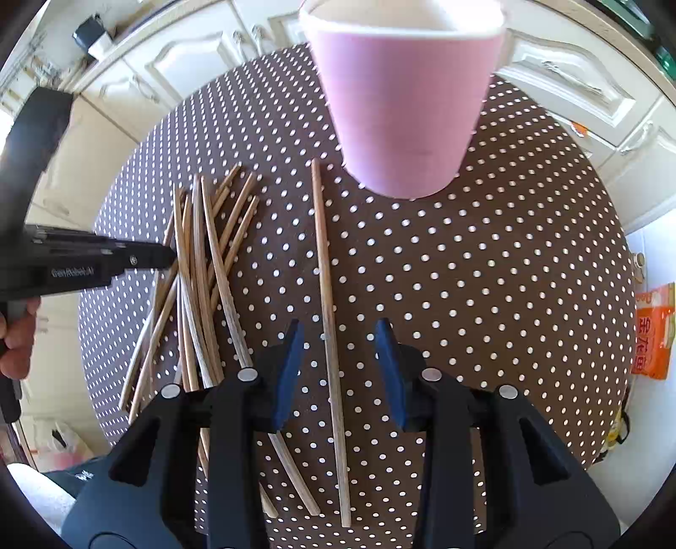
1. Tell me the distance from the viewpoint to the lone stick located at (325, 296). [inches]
Somewhere near 5.0 inches.
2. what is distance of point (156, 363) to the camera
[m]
It's 0.143 metres away.
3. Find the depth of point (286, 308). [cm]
Maybe 13.3 centimetres.
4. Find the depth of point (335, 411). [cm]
That's 11.3 centimetres.
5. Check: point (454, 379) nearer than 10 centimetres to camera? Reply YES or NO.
YES
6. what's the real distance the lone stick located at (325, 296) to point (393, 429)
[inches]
3.0 inches
